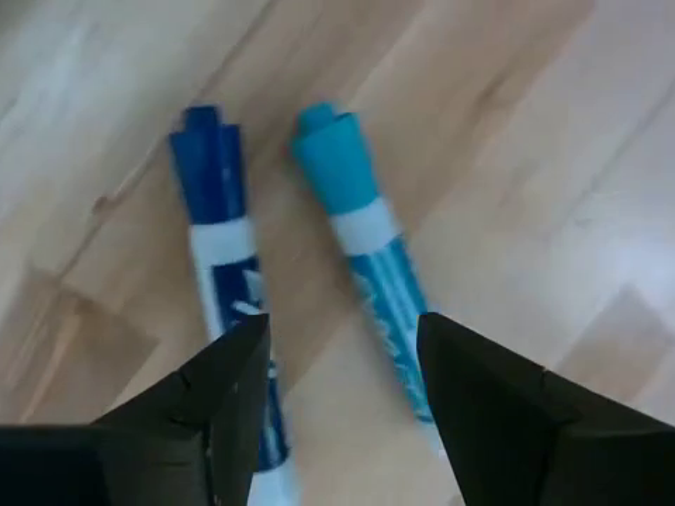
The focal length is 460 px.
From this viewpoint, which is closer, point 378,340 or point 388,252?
point 388,252

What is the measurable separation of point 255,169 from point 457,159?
0.066 metres

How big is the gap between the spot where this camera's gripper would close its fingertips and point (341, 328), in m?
0.041

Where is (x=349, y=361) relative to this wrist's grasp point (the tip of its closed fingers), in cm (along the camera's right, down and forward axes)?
(0.1, 1.7, 4.6)

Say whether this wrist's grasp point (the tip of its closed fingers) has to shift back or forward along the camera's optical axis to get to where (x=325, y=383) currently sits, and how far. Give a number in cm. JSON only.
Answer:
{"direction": "forward", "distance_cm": 4.4}

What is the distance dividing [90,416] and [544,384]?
12.5 cm

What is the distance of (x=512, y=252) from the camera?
16.6cm

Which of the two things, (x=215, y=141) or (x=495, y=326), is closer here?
(x=215, y=141)

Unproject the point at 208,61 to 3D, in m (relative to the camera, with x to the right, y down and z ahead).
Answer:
(-0.034, -0.051, 0.119)

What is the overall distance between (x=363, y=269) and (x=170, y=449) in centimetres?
9.2

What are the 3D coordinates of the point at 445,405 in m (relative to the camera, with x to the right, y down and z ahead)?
(0.021, 0.031, 0.093)

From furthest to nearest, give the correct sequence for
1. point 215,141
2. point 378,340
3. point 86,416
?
point 378,340
point 86,416
point 215,141

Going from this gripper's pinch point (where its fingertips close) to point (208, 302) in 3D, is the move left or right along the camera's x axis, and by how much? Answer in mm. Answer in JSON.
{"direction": "left", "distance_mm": 37}

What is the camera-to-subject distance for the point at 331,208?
0.129 metres

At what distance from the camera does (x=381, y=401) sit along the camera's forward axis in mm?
164

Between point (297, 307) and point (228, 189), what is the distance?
0.157 feet

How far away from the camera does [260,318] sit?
10.0 centimetres

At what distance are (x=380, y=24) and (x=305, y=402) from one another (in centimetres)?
12.0

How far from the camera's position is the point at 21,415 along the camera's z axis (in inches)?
4.89

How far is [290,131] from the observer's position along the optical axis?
130mm

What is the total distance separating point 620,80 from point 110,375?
19.3 cm

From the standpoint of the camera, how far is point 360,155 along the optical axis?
4.84 inches

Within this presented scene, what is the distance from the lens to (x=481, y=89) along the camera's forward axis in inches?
5.77

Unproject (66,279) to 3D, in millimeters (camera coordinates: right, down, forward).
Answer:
(-75, 7, 120)

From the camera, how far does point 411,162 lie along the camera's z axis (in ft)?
0.475

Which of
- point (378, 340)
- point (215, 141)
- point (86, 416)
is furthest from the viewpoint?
point (378, 340)
